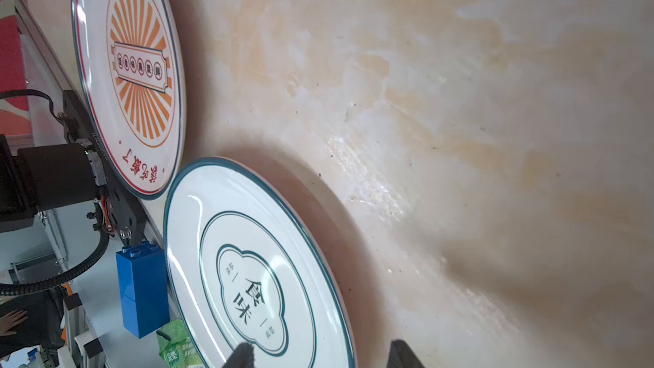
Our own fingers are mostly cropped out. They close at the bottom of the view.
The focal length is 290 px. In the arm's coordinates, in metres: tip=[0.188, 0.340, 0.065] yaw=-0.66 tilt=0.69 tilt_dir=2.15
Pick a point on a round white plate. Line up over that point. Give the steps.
Round white plate: at (251, 278)
Going straight down, the gripper lands at: (384, 286)
Error right in the image ~ -0.095 m
Error up in the image ~ -0.028 m (as if seen from straight overhead; perspective puts the point's pixel above the landing spot)
Image right, in the arm's axes = (cos(yaw), sin(yaw)) = (cos(-0.66), sin(-0.66)) = (0.790, -0.613)
Image up, in the arm's axes = (-sin(yaw), cos(yaw)) = (0.613, 0.790)
Move = error right * image right + error up * image up = -0.095 * (0.790, -0.613) + (-0.028) * (0.613, 0.790) = (-0.092, 0.036) m
Goal = tip + move = (0.188, 0.340) + (-0.092, 0.036) = (0.096, 0.376) m
Distance to move = sqrt((-0.092)**2 + 0.036**2) = 0.099 m
Lined up already (within 0.02 m)? 0.099 >= 0.02, so no
